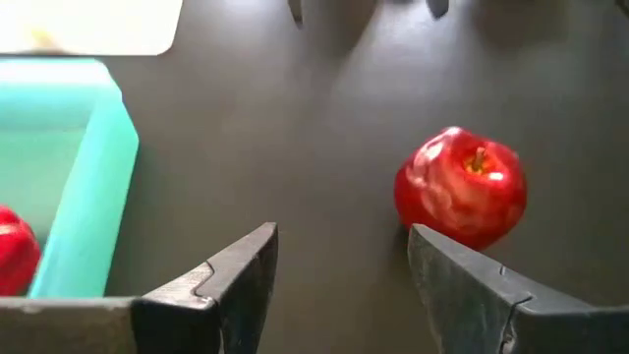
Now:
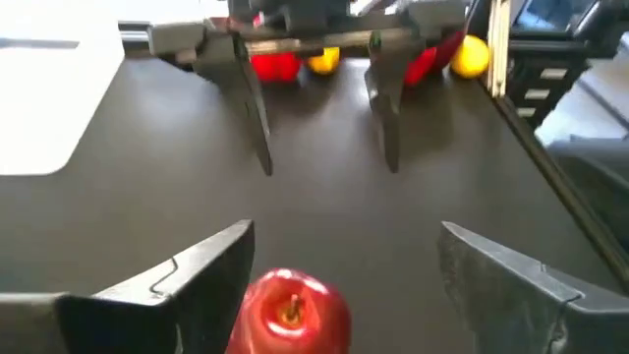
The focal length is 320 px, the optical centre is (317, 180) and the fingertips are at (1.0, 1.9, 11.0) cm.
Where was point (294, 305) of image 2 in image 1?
[480, 157]
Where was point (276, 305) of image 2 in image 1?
[461, 157]
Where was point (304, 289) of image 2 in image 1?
[484, 146]
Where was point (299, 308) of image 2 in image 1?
[483, 162]
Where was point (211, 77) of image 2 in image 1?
out of view
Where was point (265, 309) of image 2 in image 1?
[451, 159]
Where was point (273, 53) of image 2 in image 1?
out of view
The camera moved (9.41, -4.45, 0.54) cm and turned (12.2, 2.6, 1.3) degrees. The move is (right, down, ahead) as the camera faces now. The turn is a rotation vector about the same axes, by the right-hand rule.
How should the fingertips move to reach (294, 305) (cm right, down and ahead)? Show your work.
In image 1: (480, 157)
Lens distortion: small
Without the rotation = (480, 157) rotated by (-12.2, -2.6, -1.3) degrees = (463, 222)
Disparity in x = 463 − 294 = 169 px
Pixels from centre = 463 − 317 = 146 px
Depth = (focal length × move right − pixels from centre × move ahead) ÷ disparity = (320 × 9.41 − 146 × 0.54) ÷ 169 = (3011.2 − 78.84) ÷ 169 = 2932.36 ÷ 169 = 17.4 cm
Right of the camera = (x − centre x) × depth ÷ focal length = (294 − 317) × 17.4 ÷ 320 = -1.3 cm
Down from the camera = (y − centre y) × depth ÷ focal length = (305 − 180) × 17.4 ÷ 320 = 6.8 cm
From the fingertips = (right, down, depth) − fingertips = (-1.3, 6.8, 17.4) − (1.0, 1.9, 11.0) = (-2.3, 4.9, 6.4) cm
If I closed now, would that point be between the fingertips? no
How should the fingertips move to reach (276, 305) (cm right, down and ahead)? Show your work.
In image 1: (461, 157)
Lens distortion: small
Without the rotation = (461, 157) rotated by (-12.2, -2.6, -1.3) degrees = (445, 222)
Disparity in x = 445 − 276 = 169 px
Pixels from centre = 445 − 317 = 128 px
Depth = (focal length × move right − pixels from centre × move ahead) ÷ disparity = (320 × 9.41 − 128 × 0.54) ÷ 169 = (3011.2 − 69.12) ÷ 169 = 2942.08 ÷ 169 = 17.4 cm
Right of the camera = (x − centre x) × depth ÷ focal length = (276 − 317) × 17.4 ÷ 320 = -2.2 cm
Down from the camera = (y − centre y) × depth ÷ focal length = (305 − 180) × 17.4 ÷ 320 = 6.8 cm
From the fingertips = (right, down, depth) − fingertips = (-2.2, 6.8, 17.4) − (1.0, 1.9, 11.0) = (-3.2, 4.9, 6.4) cm
If I closed now, would that point be between the fingertips? no
